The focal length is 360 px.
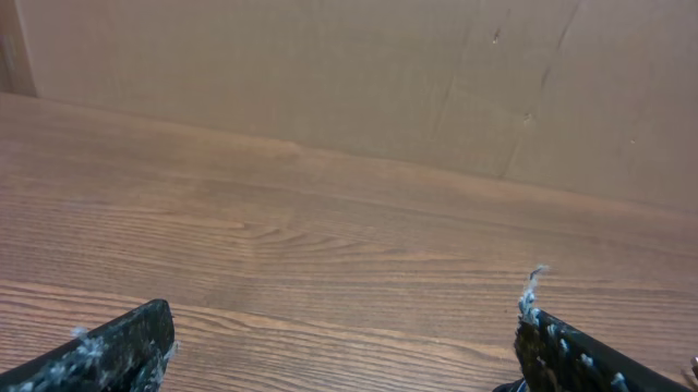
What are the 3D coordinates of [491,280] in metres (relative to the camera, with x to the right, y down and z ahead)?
(0.153, 0.091, 0.384)

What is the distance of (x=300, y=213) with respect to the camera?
42.7 centimetres

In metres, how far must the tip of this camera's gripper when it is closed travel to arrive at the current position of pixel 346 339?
0.21

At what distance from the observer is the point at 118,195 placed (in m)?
0.40

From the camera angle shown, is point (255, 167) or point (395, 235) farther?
point (255, 167)

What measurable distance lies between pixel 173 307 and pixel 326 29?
1.401ft

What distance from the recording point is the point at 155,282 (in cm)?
30.1

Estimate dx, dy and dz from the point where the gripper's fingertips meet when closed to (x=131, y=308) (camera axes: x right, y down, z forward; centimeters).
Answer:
(-17.0, 5.4, 17.9)

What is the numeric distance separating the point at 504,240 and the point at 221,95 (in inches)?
18.71

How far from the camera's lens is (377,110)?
581mm

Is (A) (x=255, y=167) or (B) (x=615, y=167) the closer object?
(A) (x=255, y=167)

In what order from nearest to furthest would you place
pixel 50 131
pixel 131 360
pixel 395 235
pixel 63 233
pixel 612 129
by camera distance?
pixel 131 360 → pixel 63 233 → pixel 395 235 → pixel 50 131 → pixel 612 129

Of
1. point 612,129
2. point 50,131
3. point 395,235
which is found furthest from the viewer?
point 612,129

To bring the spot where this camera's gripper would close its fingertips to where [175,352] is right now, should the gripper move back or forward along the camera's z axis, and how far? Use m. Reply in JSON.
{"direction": "forward", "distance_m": 0.156}

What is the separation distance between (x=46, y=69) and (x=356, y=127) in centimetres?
49.4

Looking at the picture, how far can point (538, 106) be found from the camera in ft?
1.89

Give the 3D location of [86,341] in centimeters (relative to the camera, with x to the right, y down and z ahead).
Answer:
(-5.1, 2.8, 6.8)

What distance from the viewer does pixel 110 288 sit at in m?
0.29

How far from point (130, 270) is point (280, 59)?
0.37 meters

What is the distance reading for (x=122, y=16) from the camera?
0.51 m

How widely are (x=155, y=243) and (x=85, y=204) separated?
0.344ft

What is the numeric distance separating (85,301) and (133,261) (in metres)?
0.05

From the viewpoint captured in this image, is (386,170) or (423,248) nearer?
(423,248)

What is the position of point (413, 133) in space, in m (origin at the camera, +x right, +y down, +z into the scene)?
(0.108, -0.107, 0.599)

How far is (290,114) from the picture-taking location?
0.58 meters

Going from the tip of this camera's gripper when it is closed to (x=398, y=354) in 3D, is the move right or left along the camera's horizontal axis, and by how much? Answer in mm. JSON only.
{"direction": "right", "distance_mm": 40}

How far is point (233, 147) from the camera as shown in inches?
21.74
